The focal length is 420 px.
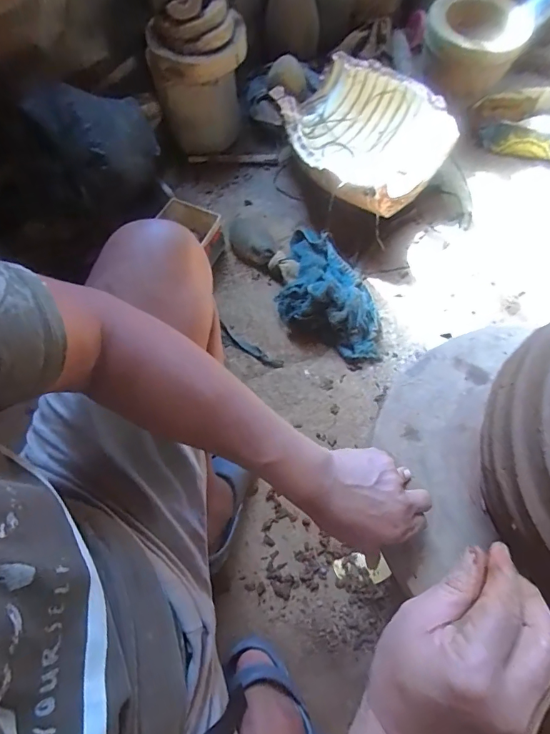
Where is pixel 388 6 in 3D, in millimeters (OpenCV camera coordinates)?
(297, -937, 1096)

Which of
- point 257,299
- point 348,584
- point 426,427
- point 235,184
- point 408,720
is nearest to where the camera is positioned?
point 408,720

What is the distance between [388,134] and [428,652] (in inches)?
39.93

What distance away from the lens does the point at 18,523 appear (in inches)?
9.15

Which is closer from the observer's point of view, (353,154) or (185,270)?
(185,270)

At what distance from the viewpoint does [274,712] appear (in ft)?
1.752

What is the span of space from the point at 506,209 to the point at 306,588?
35.45 inches

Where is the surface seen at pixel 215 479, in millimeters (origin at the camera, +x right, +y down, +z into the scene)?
(-90, 170, 637)

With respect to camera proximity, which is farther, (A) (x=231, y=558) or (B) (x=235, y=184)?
(B) (x=235, y=184)

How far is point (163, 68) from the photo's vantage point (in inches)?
32.95

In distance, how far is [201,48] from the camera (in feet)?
2.697

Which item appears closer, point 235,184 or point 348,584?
point 348,584

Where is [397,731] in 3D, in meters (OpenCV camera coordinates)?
(0.074, 0.220, 0.254)

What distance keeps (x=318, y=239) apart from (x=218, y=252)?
0.211 metres

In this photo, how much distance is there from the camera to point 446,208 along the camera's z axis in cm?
94.6

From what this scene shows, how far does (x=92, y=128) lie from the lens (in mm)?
733

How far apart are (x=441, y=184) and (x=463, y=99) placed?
0.216 m

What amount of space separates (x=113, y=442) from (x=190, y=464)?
0.291ft

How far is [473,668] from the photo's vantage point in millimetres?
234

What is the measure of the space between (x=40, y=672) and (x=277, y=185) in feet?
3.161

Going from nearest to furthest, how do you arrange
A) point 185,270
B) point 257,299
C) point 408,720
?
point 408,720, point 185,270, point 257,299

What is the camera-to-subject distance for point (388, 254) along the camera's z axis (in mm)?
888

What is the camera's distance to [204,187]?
39.11 inches
